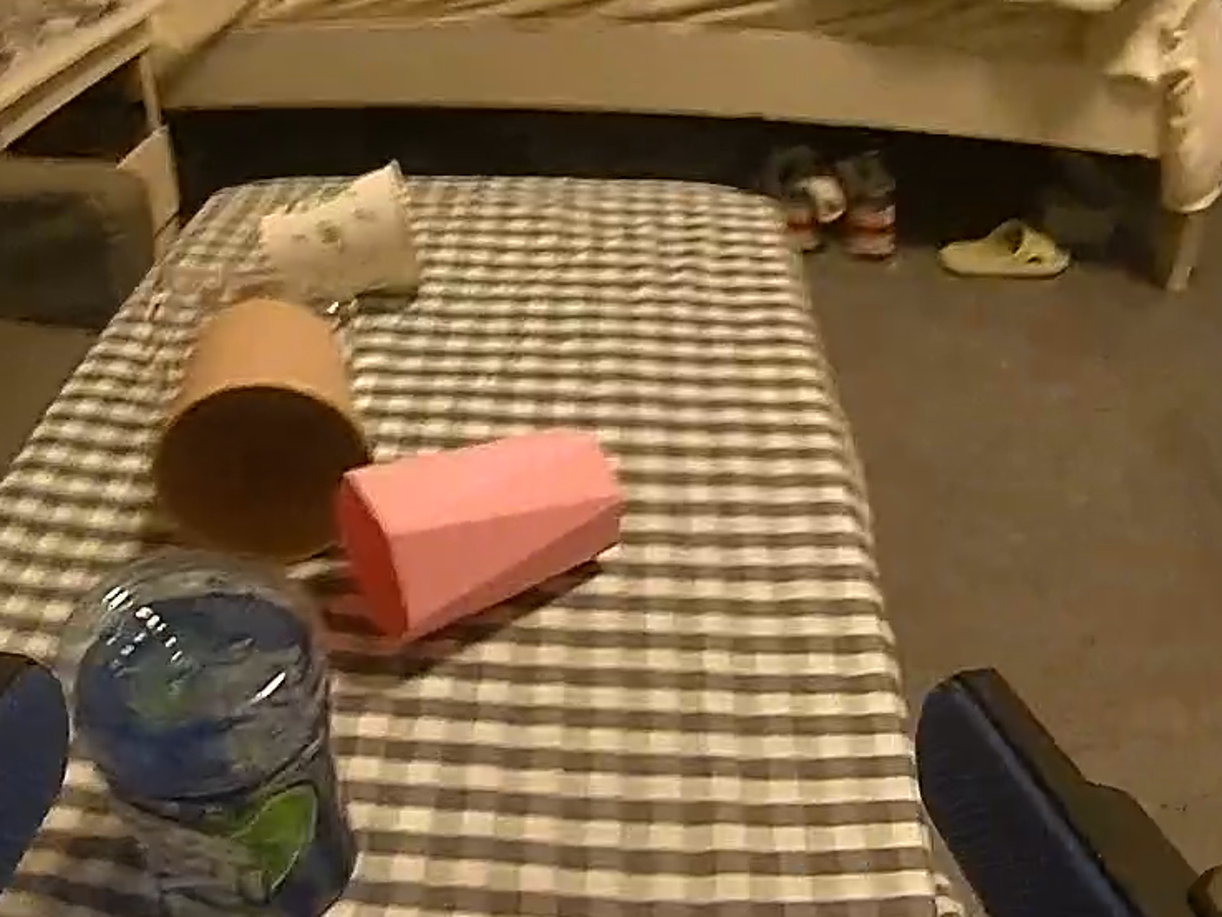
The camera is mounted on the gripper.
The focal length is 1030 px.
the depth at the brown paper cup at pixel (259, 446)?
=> Depth: 44.1 cm.
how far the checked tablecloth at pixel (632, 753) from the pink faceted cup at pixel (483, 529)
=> It comes to 9.4 cm.
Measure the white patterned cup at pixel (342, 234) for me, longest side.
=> I'd put the white patterned cup at pixel (342, 234) at 8.7 cm.
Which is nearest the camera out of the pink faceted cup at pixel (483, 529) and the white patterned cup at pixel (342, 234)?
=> The pink faceted cup, it seems.
